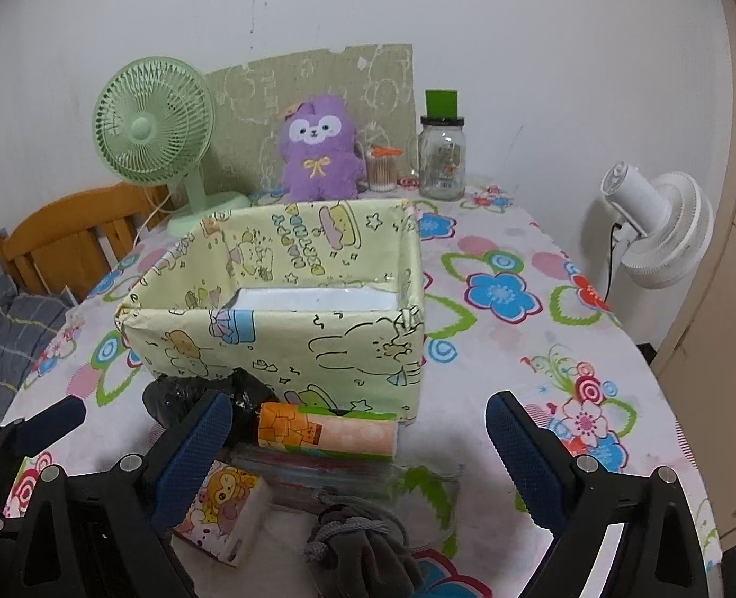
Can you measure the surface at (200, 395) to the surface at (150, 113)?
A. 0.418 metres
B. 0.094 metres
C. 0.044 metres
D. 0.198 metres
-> A
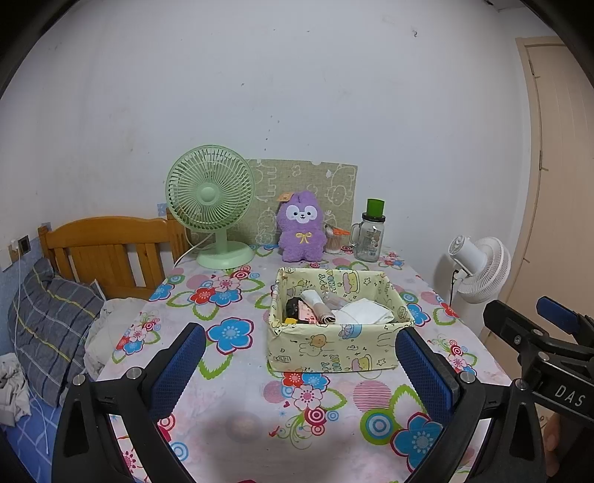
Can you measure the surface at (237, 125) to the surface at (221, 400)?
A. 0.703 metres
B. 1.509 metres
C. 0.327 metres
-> A
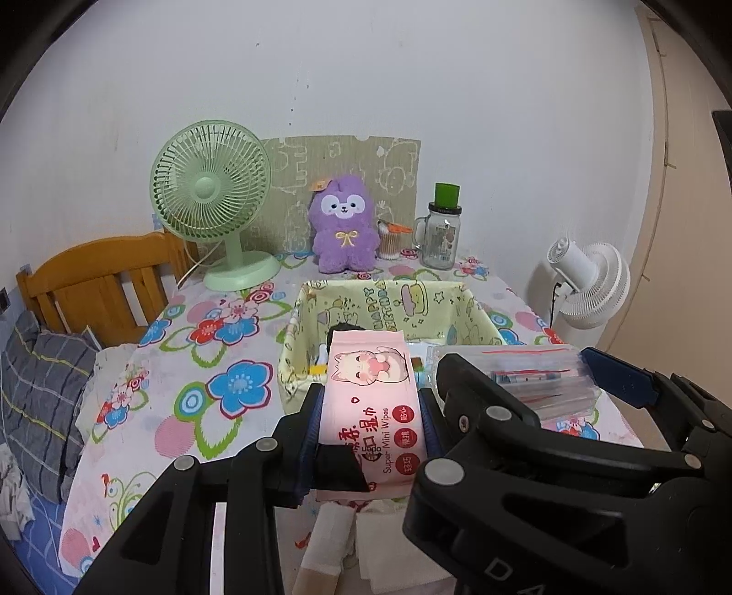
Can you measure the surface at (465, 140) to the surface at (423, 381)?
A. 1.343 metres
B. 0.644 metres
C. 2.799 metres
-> B
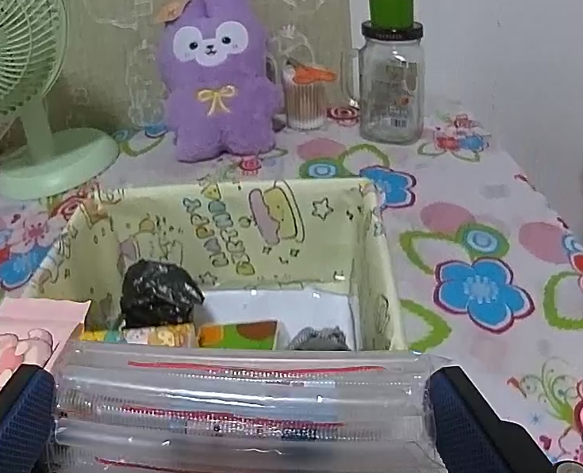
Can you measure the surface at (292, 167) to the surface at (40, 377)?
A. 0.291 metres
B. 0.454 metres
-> B
